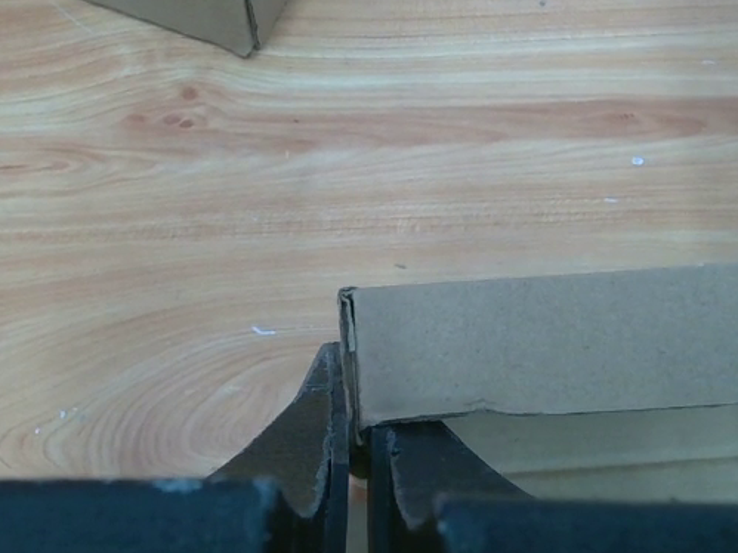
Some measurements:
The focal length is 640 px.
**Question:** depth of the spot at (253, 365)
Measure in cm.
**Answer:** 18.3 cm

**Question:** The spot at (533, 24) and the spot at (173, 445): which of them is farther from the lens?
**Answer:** The spot at (533, 24)

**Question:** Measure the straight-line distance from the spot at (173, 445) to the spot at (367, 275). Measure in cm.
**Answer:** 7.3 cm

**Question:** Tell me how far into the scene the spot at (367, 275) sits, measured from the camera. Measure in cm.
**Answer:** 19.1 cm

